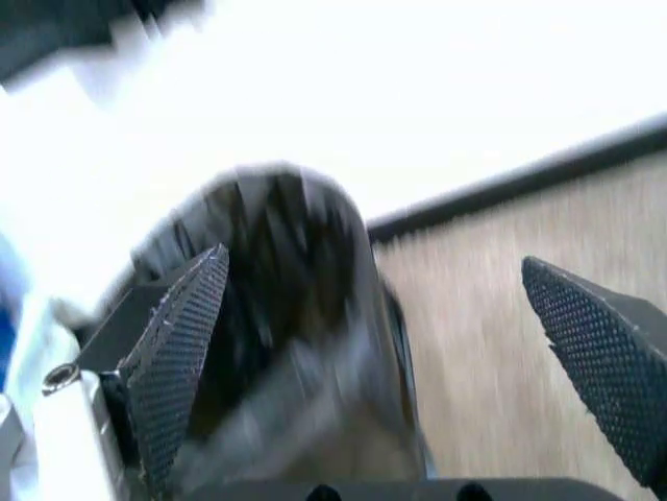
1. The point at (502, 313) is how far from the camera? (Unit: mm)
Approximately 495 mm.
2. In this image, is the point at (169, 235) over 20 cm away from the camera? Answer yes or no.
Yes.
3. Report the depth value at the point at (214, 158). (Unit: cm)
Approximately 55.0 cm.
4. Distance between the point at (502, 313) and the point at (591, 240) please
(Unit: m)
Approximately 0.163 m.
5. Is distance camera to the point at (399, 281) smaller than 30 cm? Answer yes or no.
No.
